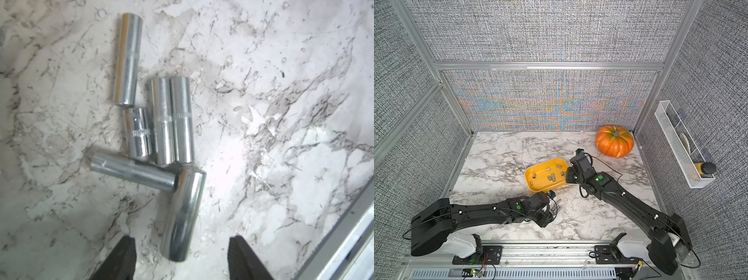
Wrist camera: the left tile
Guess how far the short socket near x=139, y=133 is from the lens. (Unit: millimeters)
108 millimeters
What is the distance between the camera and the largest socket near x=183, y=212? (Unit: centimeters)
11.3 centimeters
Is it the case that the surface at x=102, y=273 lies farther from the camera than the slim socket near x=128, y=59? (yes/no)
No
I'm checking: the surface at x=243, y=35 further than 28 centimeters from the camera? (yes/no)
No
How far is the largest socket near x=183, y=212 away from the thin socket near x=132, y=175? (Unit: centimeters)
3.3 centimeters
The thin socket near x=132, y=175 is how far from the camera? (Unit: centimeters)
10.9 centimeters
